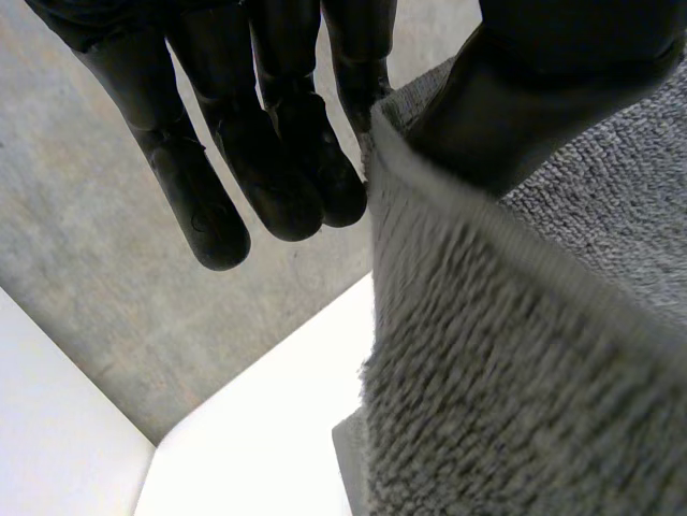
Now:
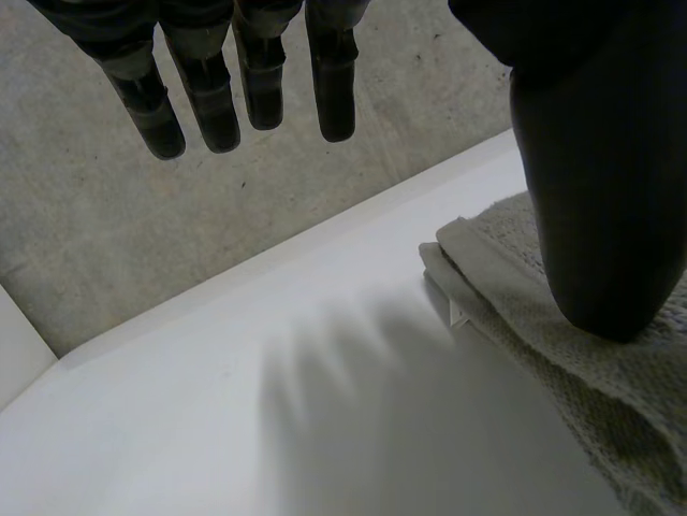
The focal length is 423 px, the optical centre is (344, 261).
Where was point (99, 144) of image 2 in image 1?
[167, 244]
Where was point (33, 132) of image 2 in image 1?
[109, 244]
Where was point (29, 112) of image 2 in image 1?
[104, 228]
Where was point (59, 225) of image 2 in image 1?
[140, 321]
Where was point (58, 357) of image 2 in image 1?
[155, 444]
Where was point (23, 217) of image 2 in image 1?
[107, 321]
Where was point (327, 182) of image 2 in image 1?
[365, 238]
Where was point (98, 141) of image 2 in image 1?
[166, 241]
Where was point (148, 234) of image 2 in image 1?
[219, 314]
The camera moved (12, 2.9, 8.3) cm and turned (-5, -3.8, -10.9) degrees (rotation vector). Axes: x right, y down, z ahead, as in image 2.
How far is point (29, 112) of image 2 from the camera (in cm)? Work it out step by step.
Same point in image 1: (104, 228)
Lens distortion: small
With the camera's turn undone = (104, 228) rotated by (5, 3.8, 10.9) degrees = (150, 151)
Shift in x = 150 - 29 = 121 px
Pixels from centre = 150 - 344 = -194 px
Depth = (focal length · move right - pixels from centre · move ahead) / shift = (423 · 12 - (-194) · 8.3) / 121 = (5076 - (-1610.2)) / 121 = 6686.2 / 121 = 55.3 cm
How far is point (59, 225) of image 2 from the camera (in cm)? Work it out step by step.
Same point in image 1: (140, 321)
Lens distortion: small
With the camera's turn undone = (140, 321) rotated by (5, 3.8, 10.9) degrees = (170, 247)
Shift in x = 170 - 59 = 111 px
Pixels from centre = 170 - 344 = -174 px
Depth = (focal length · move right - pixels from centre · move ahead) / shift = (423 · 12 - (-174) · 8.3) / 111 = (5076 - (-1444.2)) / 111 = 6520.2 / 111 = 58.7 cm
